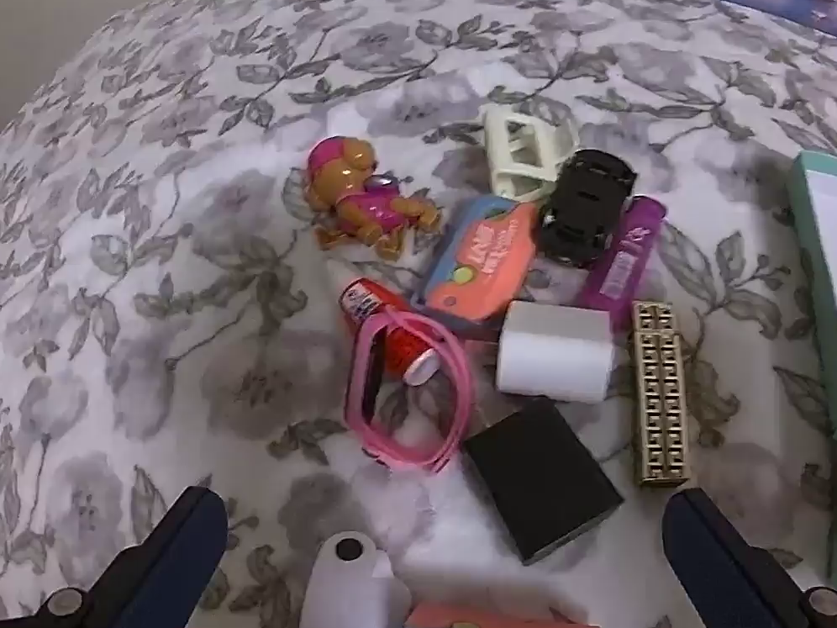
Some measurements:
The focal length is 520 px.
In this photo, which way must the toy dog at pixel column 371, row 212 travel vertically to reach the pink wristband: up or down?
Answer:
down
Is the pink wristband too wide to fit between the fingers when they open to 10 cm?
Answer:
no
In terms of the image's left and right, which way does the pink wristband go to reach the white charger cube at pixel column 558, row 352?
Answer:
right
From the camera's view, compared with the pink wristband, is the gold patterned bar right or left?
Answer:
right
